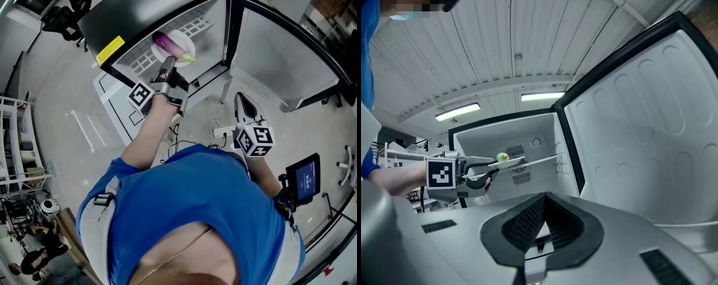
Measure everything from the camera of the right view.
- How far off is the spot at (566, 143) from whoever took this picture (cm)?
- 33.9 cm
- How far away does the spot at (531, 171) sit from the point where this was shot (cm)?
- 51.4 cm
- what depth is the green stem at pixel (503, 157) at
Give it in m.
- 0.257 m
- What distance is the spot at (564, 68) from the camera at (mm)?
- 2037 mm
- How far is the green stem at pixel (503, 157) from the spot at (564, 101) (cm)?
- 23.9 cm
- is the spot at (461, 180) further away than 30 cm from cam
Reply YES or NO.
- NO
